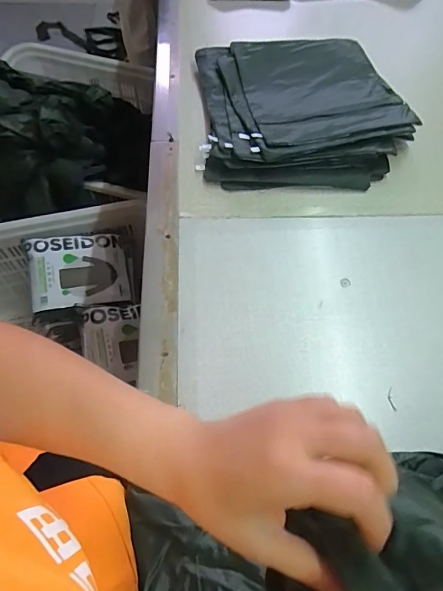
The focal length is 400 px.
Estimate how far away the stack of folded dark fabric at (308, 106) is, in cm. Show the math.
Opposite edges: (206, 117), (419, 118)
Real span ≈ 38.6 cm
Span in the image = √((419 - 206)² + (118 - 117)²) = 213 px
Depth = focal length · real span / span in the image = 400 · 38.6 / 213 = 72.5 cm
